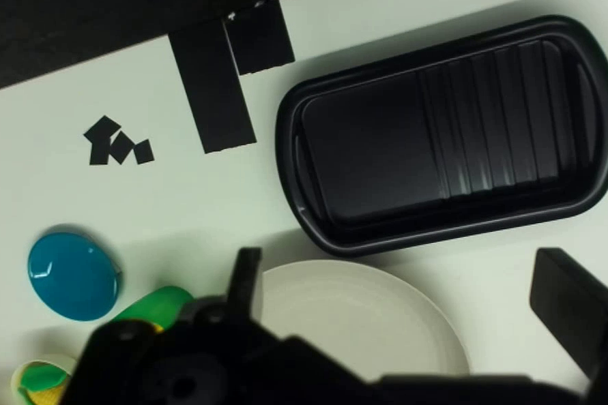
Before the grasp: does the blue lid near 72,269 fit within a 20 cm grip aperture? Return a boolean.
true
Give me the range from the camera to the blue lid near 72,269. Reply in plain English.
50.2 cm.
